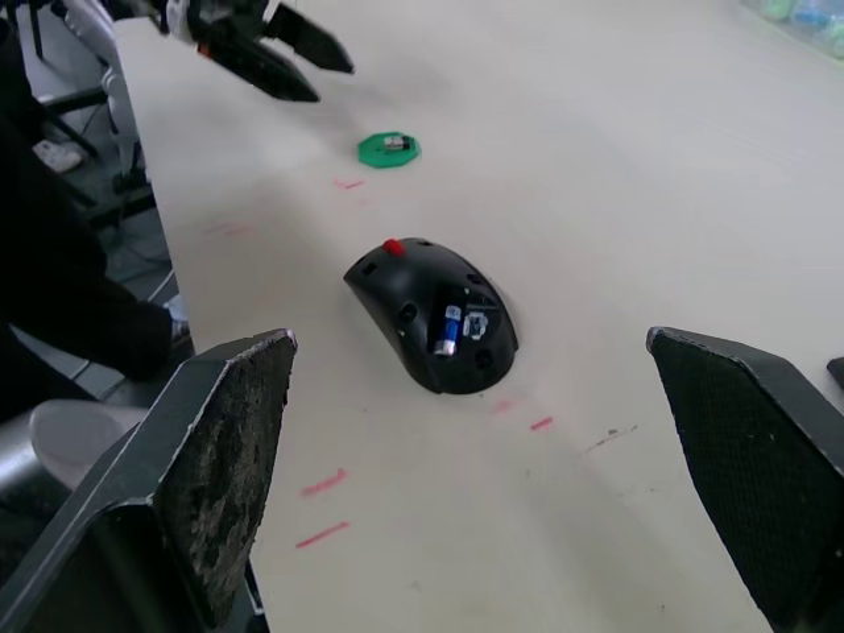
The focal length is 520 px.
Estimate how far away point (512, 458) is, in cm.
22.0
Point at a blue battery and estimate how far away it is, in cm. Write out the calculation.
Pixel: (446, 343)
Edge pixels: (443, 354), (453, 307)
Apparent size = √((453 − 443)² + (354 − 307)²) = 48 px
Physical size ≈ 2.4 cm
Distance from the camera = focal length × physical size ÷ apparent size = 520 × 2.4 ÷ 48 = 26.0 cm
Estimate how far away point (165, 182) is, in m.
0.393
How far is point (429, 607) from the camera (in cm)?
18.3
